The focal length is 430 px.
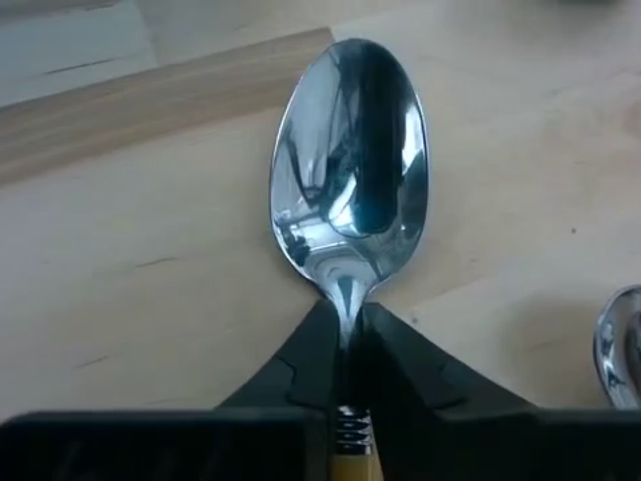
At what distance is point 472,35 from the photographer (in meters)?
0.123

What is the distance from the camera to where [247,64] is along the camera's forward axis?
0.112 metres

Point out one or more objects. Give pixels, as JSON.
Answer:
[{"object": "orange handle", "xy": [354, 468]}]

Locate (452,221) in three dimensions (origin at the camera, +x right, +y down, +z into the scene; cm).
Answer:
(3.3, -0.5, 10.9)

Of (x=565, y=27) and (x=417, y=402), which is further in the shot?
(x=565, y=27)

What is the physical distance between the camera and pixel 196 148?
4.14 inches

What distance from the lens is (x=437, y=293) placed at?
0.344ft

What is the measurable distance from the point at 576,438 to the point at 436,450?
0.024 meters

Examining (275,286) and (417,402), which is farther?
(275,286)

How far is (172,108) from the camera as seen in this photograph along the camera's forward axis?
10.7 centimetres

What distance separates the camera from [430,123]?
0.376ft

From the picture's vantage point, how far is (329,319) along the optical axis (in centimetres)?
9.1

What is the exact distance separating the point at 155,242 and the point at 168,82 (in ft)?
0.136

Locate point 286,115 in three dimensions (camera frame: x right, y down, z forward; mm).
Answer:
(-8, -30, 104)

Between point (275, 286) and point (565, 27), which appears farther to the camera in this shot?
point (565, 27)

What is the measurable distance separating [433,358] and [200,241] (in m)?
0.057

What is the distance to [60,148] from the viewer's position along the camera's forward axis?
0.101 m

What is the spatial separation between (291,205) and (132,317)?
0.143ft
